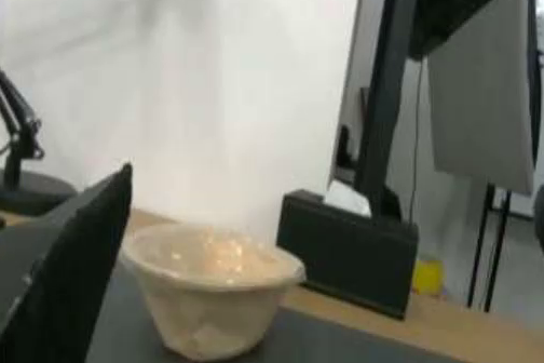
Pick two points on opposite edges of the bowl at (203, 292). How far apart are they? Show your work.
Physical size ≈ 14.1 cm
Endpoints: (126, 263), (273, 319)
Size in the image = √((273 − 126)² + (319 − 263)²) = 157 px
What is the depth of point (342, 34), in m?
0.915
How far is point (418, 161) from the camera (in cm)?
304.8
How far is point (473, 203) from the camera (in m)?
3.002
